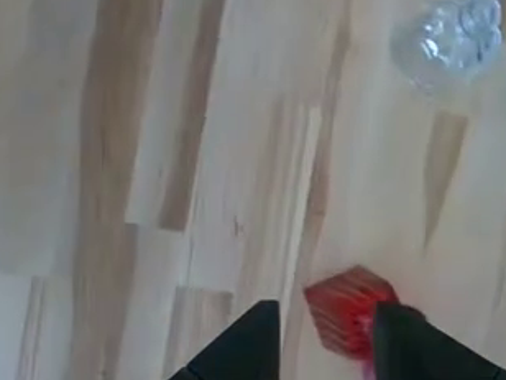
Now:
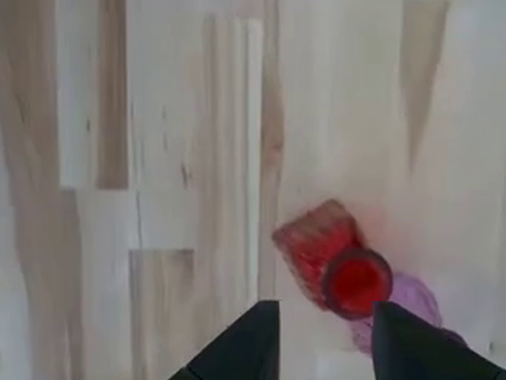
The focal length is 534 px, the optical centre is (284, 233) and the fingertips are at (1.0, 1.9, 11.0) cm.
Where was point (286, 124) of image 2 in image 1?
[330, 196]
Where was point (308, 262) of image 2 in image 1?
[333, 316]
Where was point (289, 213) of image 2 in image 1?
[321, 273]
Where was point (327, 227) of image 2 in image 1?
[358, 286]
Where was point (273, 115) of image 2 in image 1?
[320, 188]
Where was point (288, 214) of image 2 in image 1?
[320, 274]
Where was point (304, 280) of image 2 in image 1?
[327, 332]
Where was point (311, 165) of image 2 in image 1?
[344, 235]
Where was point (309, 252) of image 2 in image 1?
[337, 307]
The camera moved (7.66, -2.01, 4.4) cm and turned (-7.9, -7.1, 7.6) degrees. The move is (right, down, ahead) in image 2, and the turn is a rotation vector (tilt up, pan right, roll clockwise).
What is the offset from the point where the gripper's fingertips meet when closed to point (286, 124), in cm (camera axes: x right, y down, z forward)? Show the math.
In image 1: (330, 196)
Lens distortion: small
With the camera's turn undone = (330, 196) rotated by (7.9, 7.1, -7.6) degrees = (389, 109)
Disparity in x = 389 - 286 = 103 px
Pixels from centre = 389 - 284 = 105 px
Depth = (focal length * move right - pixels from centre * move ahead) / disparity = (534 * 7.66 - 105 * 4.4) / 103 = (4090.44 - 462) / 103 = 3628.44 / 103 = 35.2 cm
Right of the camera = (x - centre x) * depth / focal length = (286 - 284) * 35.2 / 534 = 0.1 cm
Down from the camera = (y - centre y) * depth / focal length = (124 - 233) * 35.2 / 534 = -7.2 cm
From the fingertips = (right, down, depth) - fingertips = (0.1, -7.2, 35.2) - (1.0, 1.9, 11.0) = (-0.9, -9.1, 24.2) cm
If I closed now, would that point be between the fingertips? no
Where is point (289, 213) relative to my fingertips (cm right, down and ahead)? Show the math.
In image 1: (321, 273)
Lens distortion: small
With the camera's turn undone = (321, 273) rotated by (7.9, 7.1, -7.6) degrees = (388, 190)
Disparity in x = 388 - 289 = 99 px
Pixels from centre = 388 - 284 = 104 px
Depth = (focal length * move right - pixels from centre * move ahead) / disparity = (534 * 7.66 - 104 * 4.4) / 99 = (4090.44 - 457.6) / 99 = 3632.84 / 99 = 36.7 cm
Right of the camera = (x - centre x) * depth / focal length = (289 - 284) * 36.7 / 534 = 0.3 cm
Down from the camera = (y - centre y) * depth / focal length = (213 - 233) * 36.7 / 534 = -1.4 cm
From the fingertips = (right, down, depth) - fingertips = (0.3, -1.4, 36.7) - (1.0, 1.9, 11.0) = (-0.7, -3.3, 25.7) cm
If I closed now, would that point be between the fingertips? no
